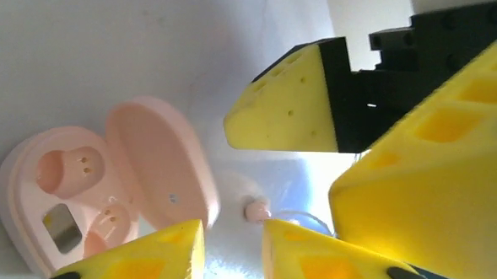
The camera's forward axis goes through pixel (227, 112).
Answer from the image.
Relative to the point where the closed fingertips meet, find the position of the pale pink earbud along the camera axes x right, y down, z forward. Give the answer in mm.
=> [19, 36, 148]
